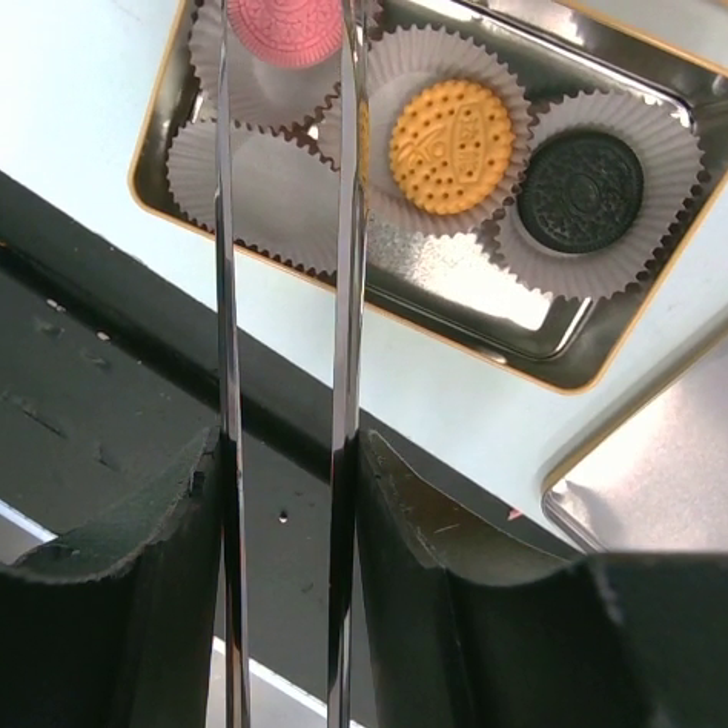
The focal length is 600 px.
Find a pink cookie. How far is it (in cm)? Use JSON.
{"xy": [281, 25], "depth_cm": 18.9}
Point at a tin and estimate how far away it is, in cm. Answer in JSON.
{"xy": [550, 346], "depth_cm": 25.3}
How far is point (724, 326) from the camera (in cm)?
25.0
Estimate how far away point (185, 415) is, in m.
0.301
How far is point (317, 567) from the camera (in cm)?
31.6
